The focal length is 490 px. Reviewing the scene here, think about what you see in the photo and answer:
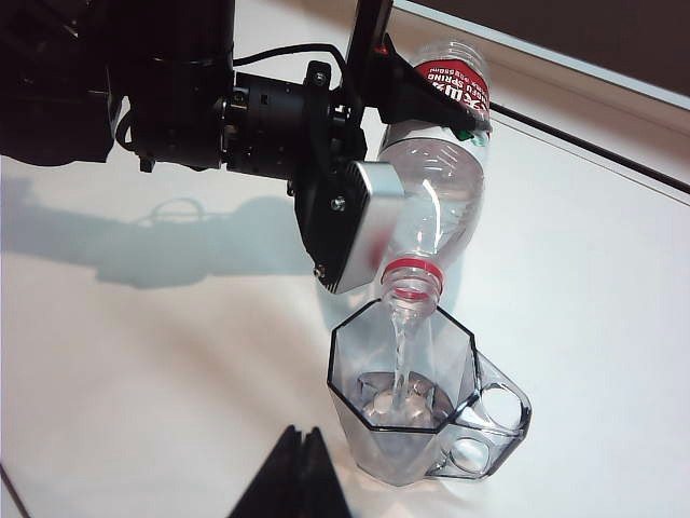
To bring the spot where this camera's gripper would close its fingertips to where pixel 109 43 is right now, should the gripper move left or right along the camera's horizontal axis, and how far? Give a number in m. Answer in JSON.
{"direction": "left", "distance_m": 0.108}

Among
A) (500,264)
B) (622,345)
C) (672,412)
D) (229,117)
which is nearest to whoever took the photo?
(229,117)

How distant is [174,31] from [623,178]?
0.45 m

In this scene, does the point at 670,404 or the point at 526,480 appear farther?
the point at 670,404

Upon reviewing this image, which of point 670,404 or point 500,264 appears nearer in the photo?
point 670,404

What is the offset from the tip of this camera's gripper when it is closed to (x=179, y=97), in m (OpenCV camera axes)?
(-0.080, -0.120, 0.159)

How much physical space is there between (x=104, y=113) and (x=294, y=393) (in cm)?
22.0

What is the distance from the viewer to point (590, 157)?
0.52 m

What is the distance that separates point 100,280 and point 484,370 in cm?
34.3

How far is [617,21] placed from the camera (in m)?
0.56

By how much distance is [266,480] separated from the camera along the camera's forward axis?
8.3cm

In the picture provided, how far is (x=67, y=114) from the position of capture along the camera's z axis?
0.26 meters

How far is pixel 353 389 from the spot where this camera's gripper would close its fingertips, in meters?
0.23

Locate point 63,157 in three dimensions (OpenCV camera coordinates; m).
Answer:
(-0.161, -0.056, 0.275)

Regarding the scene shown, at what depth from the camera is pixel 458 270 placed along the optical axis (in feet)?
1.41

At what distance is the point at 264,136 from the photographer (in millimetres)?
278

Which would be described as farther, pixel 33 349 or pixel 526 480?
pixel 33 349

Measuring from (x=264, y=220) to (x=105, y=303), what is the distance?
0.16 m

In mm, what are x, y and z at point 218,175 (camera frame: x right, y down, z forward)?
(-142, -88, 524)

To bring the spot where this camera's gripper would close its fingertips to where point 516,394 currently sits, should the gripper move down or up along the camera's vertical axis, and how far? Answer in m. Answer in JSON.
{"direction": "down", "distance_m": 0.034}

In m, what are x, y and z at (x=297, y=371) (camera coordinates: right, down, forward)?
(-0.041, 0.086, 0.370)

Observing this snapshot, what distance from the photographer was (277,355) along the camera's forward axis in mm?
379

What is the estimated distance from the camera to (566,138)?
544 mm

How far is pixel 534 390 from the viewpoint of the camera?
0.35 meters

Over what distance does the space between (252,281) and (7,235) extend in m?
0.25

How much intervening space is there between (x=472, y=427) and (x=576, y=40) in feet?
1.81

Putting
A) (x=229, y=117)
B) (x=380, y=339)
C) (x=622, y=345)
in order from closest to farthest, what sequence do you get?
(x=229, y=117)
(x=380, y=339)
(x=622, y=345)
